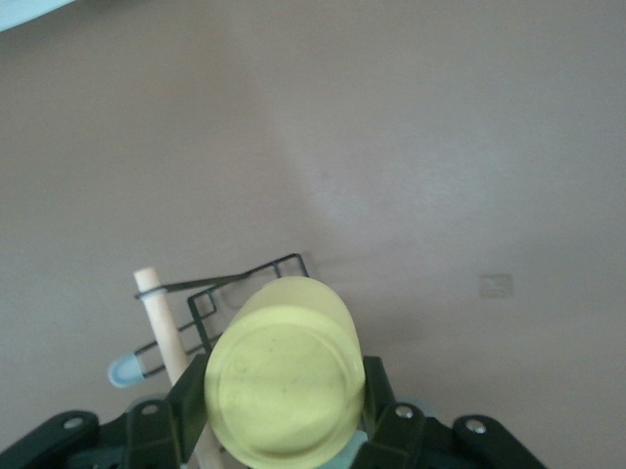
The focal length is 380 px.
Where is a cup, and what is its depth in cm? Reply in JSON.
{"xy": [285, 382], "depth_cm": 13.2}
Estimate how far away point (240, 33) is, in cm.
41.7
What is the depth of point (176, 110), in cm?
42.5
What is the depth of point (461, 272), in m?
0.368
